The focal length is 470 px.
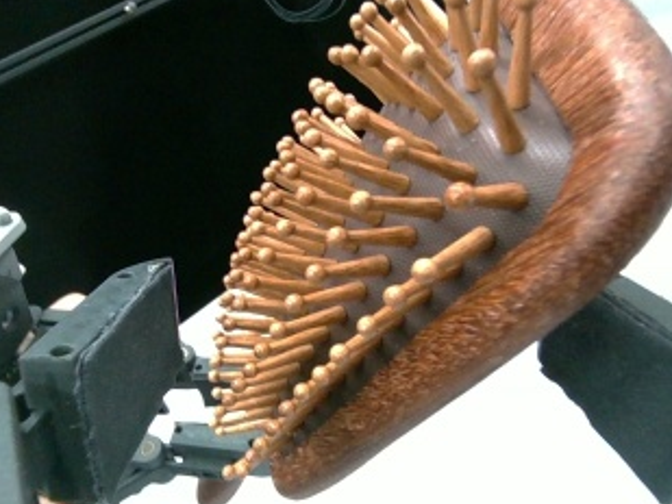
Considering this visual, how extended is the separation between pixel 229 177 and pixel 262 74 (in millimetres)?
309

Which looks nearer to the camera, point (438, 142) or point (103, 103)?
point (438, 142)

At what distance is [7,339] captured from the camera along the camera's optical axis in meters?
0.170

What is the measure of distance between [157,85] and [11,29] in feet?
1.069

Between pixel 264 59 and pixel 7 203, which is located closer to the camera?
pixel 7 203

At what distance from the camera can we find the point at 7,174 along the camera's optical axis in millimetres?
1082

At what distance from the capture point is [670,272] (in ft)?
0.583

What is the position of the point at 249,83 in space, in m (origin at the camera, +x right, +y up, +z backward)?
(-0.249, 0.481, -1.340)

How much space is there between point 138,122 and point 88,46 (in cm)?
20.2

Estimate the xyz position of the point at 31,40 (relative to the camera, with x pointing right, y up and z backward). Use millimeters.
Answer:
(-685, 478, -1029)

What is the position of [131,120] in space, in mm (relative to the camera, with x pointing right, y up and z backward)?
(-526, 338, -1190)

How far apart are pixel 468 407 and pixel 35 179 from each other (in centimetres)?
120.0

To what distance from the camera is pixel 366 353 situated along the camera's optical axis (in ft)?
0.302

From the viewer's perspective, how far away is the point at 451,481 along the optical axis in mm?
230

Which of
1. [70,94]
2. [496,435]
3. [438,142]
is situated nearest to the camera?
[438,142]

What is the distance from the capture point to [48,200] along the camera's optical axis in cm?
114.1

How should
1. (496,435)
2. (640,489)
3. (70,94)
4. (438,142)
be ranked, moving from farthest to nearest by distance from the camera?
(70,94), (496,435), (640,489), (438,142)

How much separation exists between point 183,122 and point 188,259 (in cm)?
38.6

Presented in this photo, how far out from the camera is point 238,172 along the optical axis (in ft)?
4.547

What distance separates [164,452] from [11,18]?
1206mm

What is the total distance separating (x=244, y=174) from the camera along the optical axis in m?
1.398

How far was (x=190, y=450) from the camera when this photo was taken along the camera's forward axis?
0.594ft

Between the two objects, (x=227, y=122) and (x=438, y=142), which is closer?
(x=438, y=142)
